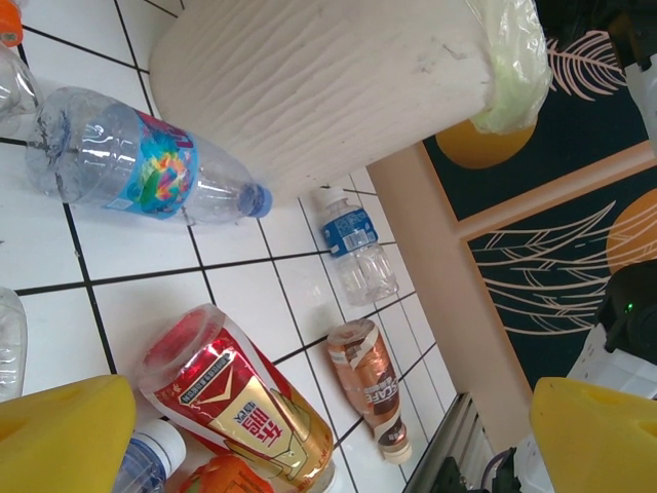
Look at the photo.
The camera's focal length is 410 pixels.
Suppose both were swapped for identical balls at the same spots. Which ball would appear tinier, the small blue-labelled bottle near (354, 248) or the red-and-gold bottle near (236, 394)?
the small blue-labelled bottle

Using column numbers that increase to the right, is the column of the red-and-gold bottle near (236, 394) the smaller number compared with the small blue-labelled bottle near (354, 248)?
yes

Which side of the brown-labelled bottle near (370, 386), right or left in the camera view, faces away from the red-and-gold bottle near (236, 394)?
right

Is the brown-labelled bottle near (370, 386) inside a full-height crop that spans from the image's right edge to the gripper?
yes

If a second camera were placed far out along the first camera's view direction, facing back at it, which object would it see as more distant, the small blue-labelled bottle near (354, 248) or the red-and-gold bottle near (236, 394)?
the red-and-gold bottle

